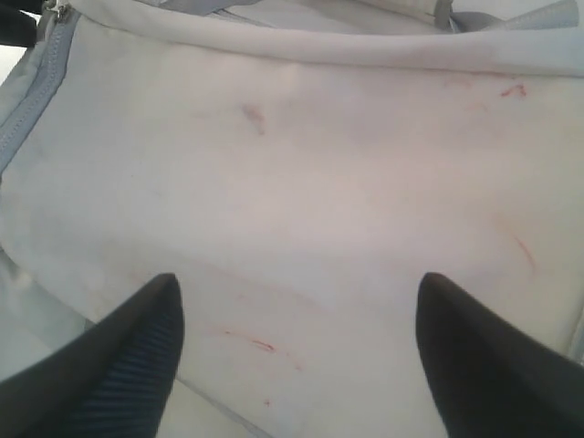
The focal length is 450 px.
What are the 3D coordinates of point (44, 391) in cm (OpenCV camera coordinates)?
(-3.7, 2.9, 6.8)

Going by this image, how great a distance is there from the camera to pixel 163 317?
10.5cm

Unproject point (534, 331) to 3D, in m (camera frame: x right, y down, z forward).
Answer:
(0.118, 0.065, 0.220)

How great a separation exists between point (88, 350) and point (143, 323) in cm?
1.4

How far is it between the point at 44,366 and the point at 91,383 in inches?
0.41

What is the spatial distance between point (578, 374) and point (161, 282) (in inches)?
3.42

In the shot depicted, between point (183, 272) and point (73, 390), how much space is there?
0.205m

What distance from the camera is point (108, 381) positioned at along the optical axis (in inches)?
3.08

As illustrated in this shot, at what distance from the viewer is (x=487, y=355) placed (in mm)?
82

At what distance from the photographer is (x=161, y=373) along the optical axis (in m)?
0.105

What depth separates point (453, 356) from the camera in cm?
9.7

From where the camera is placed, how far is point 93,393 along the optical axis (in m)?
0.073

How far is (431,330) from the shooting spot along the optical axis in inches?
4.32

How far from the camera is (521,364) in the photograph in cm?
7.6

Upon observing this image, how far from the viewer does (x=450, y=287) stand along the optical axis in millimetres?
106

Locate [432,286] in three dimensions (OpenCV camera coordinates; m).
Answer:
(0.034, 0.021, 0.109)
